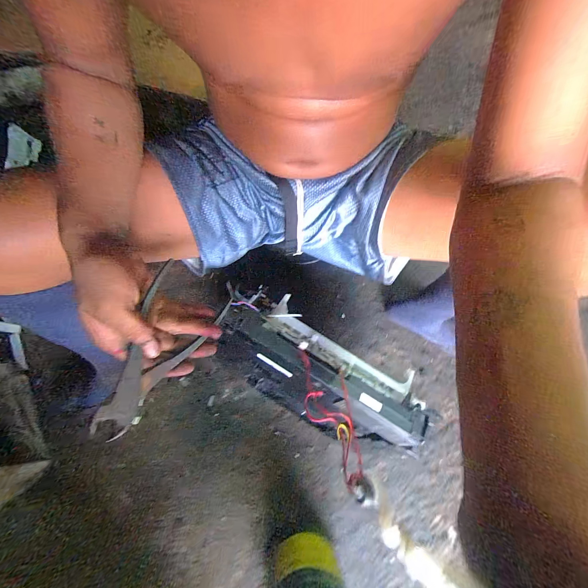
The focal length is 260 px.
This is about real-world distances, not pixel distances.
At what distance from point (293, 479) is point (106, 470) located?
1.411 feet

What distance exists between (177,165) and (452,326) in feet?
1.979

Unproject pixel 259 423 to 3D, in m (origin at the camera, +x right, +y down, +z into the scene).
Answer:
(-0.091, 0.338, 0.683)

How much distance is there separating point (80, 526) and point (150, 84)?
800 millimetres

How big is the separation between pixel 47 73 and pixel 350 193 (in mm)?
367

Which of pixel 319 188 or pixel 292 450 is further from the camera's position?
pixel 292 450

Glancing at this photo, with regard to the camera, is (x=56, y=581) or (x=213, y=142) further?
(x=56, y=581)

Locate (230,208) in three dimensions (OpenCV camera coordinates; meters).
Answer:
(-0.101, -0.135, 0.413)

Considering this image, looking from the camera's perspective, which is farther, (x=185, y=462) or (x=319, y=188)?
(x=185, y=462)

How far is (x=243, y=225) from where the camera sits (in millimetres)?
444

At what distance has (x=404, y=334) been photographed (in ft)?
2.332

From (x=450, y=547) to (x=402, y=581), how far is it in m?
0.139

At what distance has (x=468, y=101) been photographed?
0.331m

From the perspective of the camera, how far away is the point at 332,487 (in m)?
0.649

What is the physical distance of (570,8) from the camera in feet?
0.467

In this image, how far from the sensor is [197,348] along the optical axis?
28.1 cm

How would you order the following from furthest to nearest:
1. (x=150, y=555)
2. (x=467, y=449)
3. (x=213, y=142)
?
(x=150, y=555)
(x=213, y=142)
(x=467, y=449)

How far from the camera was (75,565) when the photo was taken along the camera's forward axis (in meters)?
0.506

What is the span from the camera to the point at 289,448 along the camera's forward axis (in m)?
0.675

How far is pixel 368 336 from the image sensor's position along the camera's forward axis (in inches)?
27.96

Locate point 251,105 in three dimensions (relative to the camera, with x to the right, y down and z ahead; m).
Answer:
(-0.047, -0.212, 0.294)

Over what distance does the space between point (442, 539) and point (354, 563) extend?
0.222 meters

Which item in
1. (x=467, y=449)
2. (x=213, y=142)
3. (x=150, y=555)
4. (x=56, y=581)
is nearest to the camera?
(x=467, y=449)
